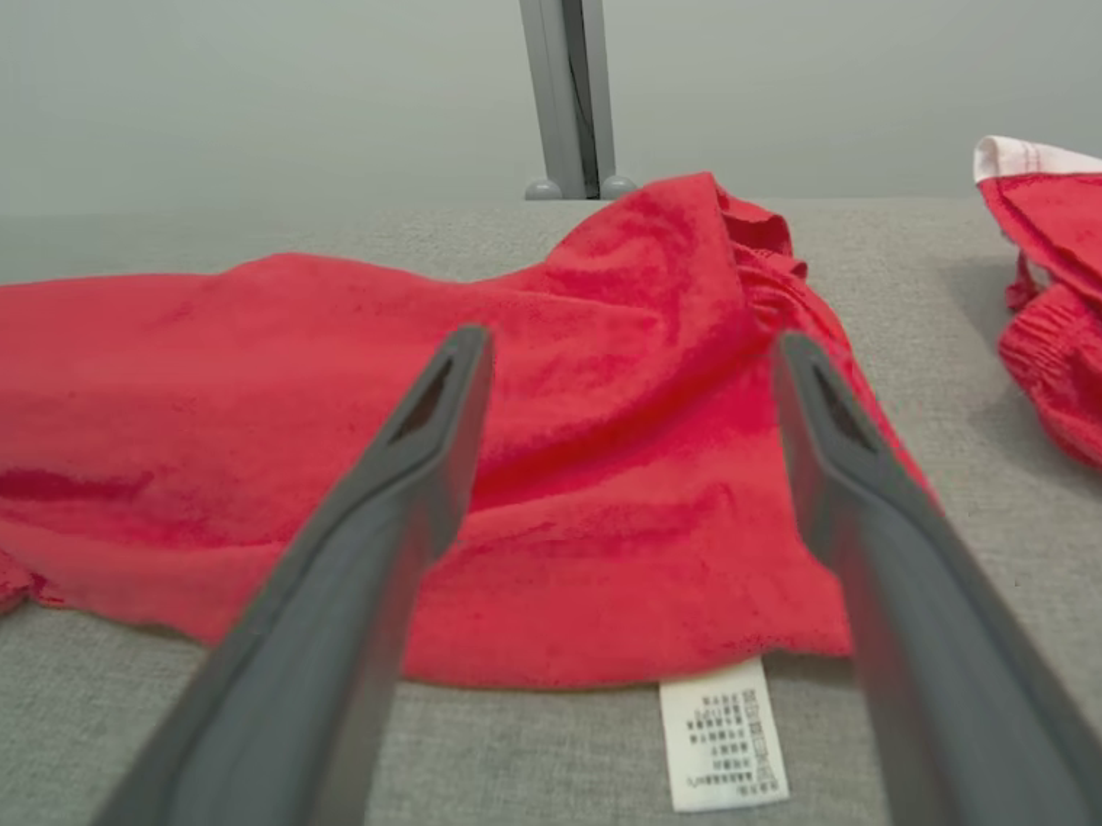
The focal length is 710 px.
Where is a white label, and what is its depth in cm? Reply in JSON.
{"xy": [722, 735], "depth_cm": 15.8}
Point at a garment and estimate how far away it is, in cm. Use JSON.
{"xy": [294, 376], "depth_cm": 20.8}
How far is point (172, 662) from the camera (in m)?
0.179
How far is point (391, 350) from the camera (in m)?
0.223
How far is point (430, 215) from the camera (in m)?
0.421
